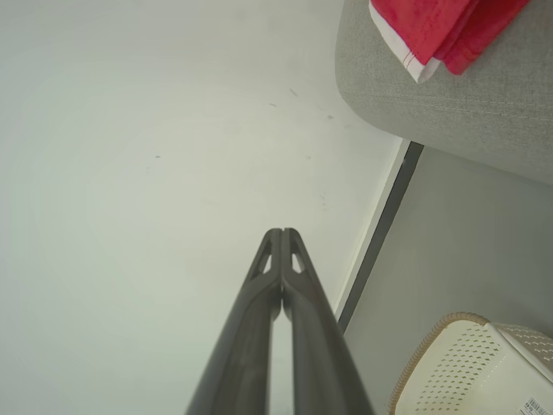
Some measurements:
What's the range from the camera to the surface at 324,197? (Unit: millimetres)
675 millimetres or so.

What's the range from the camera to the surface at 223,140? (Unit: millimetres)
600 millimetres or so.

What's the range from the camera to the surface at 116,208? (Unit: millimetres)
630 millimetres or so.

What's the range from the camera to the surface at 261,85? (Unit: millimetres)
568 millimetres or so.

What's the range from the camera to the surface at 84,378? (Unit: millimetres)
810 millimetres or so.

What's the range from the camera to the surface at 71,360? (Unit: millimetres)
776 millimetres or so.

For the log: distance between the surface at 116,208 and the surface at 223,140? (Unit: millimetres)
That's roughly 285 millimetres.

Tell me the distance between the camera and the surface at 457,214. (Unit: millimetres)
541 millimetres, roughly.

